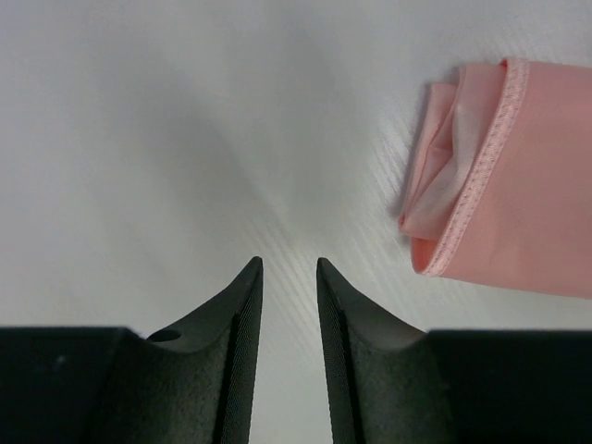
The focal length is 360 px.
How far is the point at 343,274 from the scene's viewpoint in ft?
0.62

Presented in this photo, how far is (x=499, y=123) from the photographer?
0.14 metres

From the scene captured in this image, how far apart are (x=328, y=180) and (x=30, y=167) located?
163 mm

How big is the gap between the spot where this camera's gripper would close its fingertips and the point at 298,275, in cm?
4.4

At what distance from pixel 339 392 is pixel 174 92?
0.502 feet

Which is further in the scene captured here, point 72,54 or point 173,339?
point 72,54

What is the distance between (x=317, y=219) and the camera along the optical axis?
0.596 feet

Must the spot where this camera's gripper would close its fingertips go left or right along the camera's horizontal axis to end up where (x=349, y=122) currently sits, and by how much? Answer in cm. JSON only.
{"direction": "right", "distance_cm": 2.7}

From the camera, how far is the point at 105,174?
0.627ft

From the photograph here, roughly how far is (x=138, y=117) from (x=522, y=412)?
19.2 cm

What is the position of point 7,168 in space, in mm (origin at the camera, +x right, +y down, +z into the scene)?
(-160, -30, 198)

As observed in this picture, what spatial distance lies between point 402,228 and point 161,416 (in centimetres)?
14.4

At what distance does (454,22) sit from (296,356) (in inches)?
7.16

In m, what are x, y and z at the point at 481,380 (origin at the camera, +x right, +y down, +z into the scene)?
(0.016, 0.014, 0.031)

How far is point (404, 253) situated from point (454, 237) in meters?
0.03

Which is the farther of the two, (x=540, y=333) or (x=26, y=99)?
(x=26, y=99)

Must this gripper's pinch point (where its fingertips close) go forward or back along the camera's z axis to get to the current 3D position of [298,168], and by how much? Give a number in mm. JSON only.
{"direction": "forward", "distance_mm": 27}

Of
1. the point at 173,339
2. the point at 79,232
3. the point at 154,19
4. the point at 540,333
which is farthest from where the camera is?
the point at 79,232

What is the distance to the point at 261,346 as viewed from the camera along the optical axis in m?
0.21

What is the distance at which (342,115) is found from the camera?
166mm

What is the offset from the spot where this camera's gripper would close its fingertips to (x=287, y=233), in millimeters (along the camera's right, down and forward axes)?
(-2, -13, 37)

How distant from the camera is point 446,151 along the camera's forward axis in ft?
0.52

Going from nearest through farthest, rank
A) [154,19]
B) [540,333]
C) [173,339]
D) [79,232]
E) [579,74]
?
[540,333]
[173,339]
[579,74]
[154,19]
[79,232]

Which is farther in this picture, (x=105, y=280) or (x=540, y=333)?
(x=105, y=280)

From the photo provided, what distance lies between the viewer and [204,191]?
18.6 centimetres

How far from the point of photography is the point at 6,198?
204 millimetres

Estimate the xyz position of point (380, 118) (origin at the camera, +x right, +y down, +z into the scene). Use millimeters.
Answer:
(38, -48, 164)
